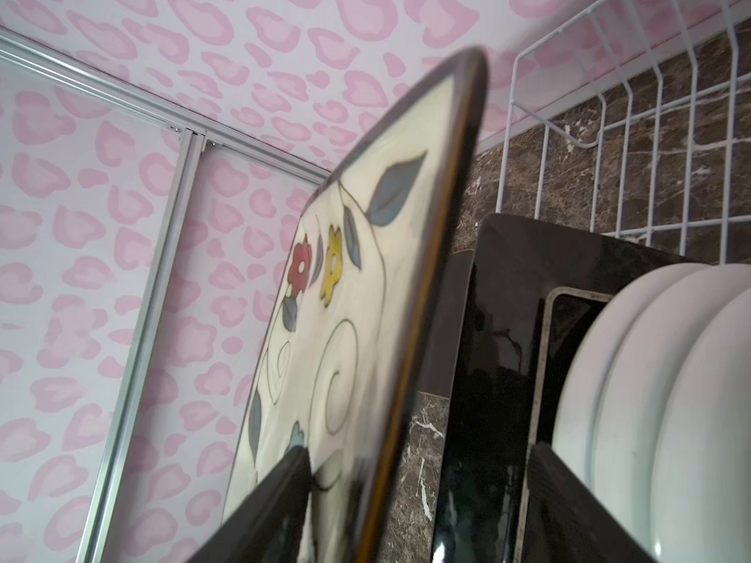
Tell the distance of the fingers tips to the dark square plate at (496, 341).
Approx. 8.3 cm.
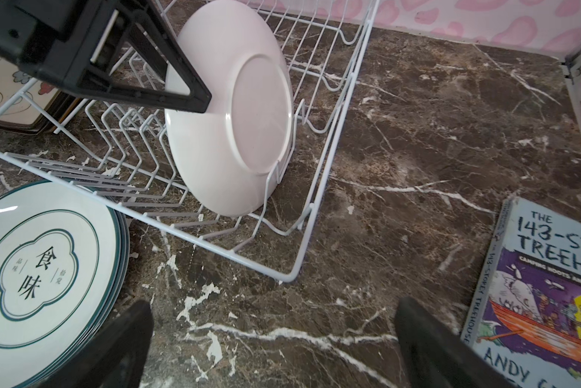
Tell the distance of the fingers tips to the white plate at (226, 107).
Approx. 15.5 cm.
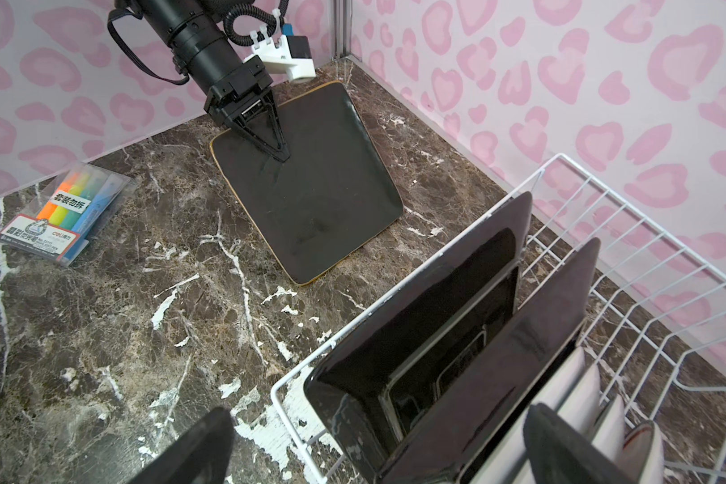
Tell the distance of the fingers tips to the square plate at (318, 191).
Approx. 35.9 cm.
